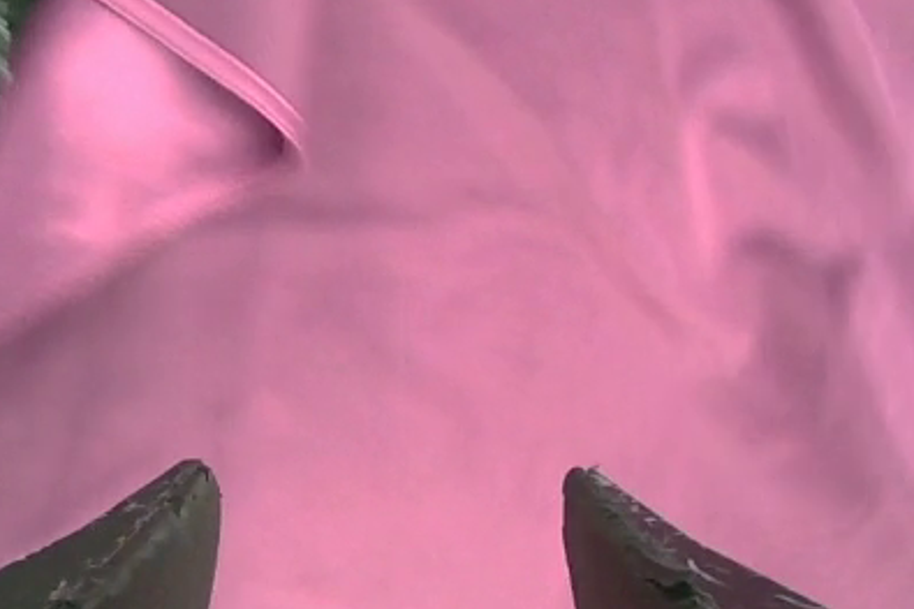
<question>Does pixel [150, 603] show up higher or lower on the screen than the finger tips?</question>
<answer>lower</answer>
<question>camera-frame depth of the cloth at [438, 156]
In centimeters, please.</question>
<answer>28.7</answer>
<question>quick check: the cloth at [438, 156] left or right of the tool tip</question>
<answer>right</answer>
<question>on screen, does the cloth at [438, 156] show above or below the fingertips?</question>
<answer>above</answer>
